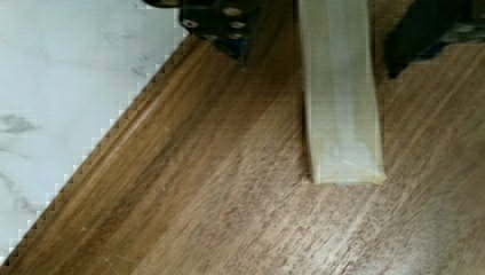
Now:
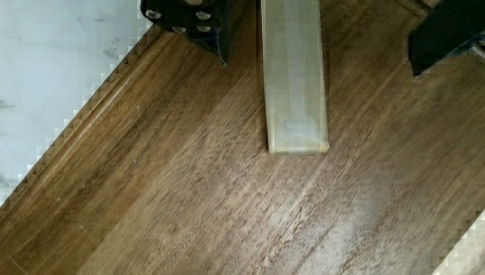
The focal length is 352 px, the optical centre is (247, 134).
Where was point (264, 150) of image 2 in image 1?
[305, 178]
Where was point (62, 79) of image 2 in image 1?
[89, 99]
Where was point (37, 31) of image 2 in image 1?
[64, 49]
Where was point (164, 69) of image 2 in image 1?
[194, 88]
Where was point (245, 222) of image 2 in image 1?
[285, 261]
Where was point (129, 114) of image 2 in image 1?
[158, 137]
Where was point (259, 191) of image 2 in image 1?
[300, 225]
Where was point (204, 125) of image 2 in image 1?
[238, 149]
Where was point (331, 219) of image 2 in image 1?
[385, 260]
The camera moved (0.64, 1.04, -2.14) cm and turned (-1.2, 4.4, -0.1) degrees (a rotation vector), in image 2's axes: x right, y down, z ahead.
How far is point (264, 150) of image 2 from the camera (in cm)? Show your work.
Same point in image 1: (305, 178)
Lens distortion: small
With the camera's turn undone = (305, 178) rotated by (1.2, -4.4, 0.1) degrees = (277, 170)
Parallax in y = 170 - 150 = 20 px
Pixels from centre = 170 - 134 = 36 px
Depth = (focal length * move down - pixels from centre * move ahead) / parallax = (352 * 1.04 - 36 * (-2.14)) / 20 = (366.08 - (-77.04)) / 20 = 443.12 / 20 = 22.2 cm
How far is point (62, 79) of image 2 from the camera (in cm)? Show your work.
Same point in image 1: (89, 99)
Lens distortion: small
With the camera's turn undone = (89, 99) rotated by (1.2, -4.4, 0.1) degrees = (55, 90)
Parallax in y = 90 - 79 = 11 px
Pixels from centre = 90 - 134 = -44 px
Depth = (focal length * move down - pixels from centre * move ahead) / parallax = (352 * 1.04 - (-44) * (-2.14)) / 11 = (366.08 - 94.16) / 11 = 271.92 / 11 = 24.7 cm
